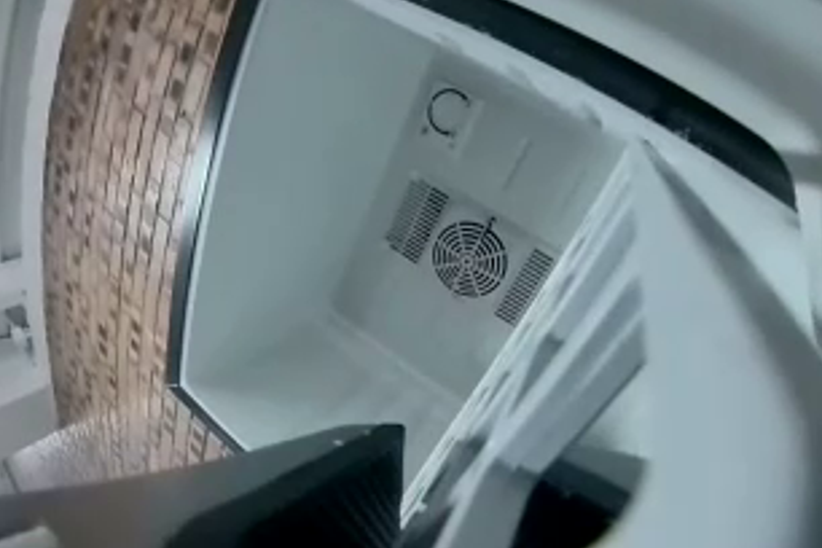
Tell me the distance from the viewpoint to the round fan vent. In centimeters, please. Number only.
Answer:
41.9
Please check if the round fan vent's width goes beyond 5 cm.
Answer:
yes
